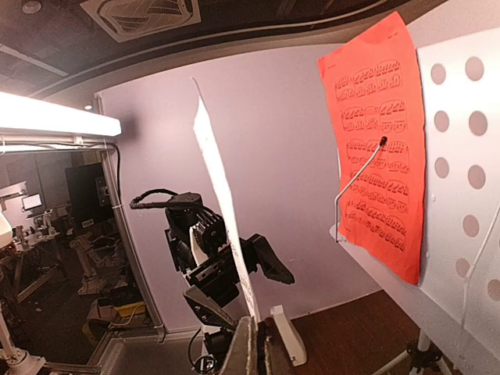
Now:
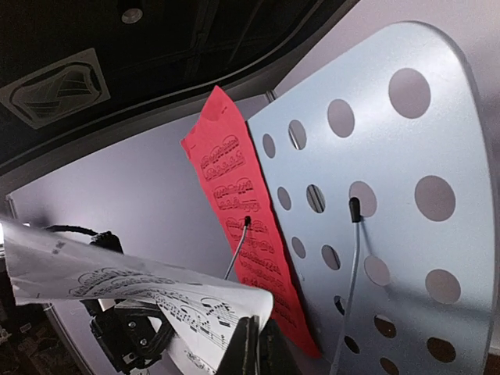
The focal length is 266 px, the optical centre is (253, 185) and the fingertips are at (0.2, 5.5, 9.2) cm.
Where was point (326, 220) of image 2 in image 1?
[486, 143]
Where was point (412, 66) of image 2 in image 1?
out of view
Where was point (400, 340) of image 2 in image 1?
out of view
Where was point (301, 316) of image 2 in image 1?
[417, 239]
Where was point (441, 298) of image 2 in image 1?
out of view
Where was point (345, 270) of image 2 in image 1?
[489, 189]
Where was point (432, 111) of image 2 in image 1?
out of view
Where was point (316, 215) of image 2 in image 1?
[475, 137]
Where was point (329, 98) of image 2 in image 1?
out of view
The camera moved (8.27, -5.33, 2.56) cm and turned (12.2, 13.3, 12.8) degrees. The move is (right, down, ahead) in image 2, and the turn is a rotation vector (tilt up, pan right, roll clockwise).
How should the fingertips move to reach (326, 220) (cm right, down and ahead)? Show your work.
Same point in image 1: (486, 143)
Lens distortion: too large to triangulate
Estimated depth ≈ 16.7 cm
Right of the camera ≈ 4.7 cm
Down from the camera ≈ 2.3 cm
From the fingertips = (right, down, depth) - fingertips = (4.7, 2.3, 16.7) - (0.2, 5.5, 9.2) = (4.5, -3.2, 7.5) cm
Between the fingers? no
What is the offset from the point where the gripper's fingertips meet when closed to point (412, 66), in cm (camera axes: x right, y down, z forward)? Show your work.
Same point in image 1: out of view, so can't triangulate
Estimated depth ≈ 8.1 cm
Right of the camera ≈ 6.0 cm
Down from the camera ≈ -4.5 cm
From the fingertips = (right, down, depth) - fingertips = (6.0, -4.5, 8.1) - (0.2, 5.5, 9.2) = (5.8, -10.0, -1.1) cm
Between the fingers? no
